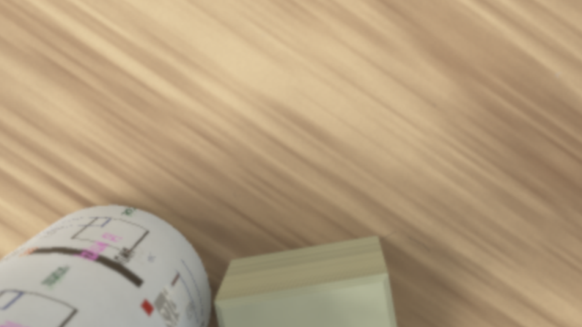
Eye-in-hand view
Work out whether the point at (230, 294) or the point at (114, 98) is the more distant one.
the point at (114, 98)
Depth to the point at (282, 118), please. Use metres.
0.229m
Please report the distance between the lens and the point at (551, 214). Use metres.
0.230m
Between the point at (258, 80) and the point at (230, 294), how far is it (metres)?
0.060m
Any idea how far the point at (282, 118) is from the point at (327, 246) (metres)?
0.037m
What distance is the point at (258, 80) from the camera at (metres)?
0.228m
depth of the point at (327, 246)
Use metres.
0.229m
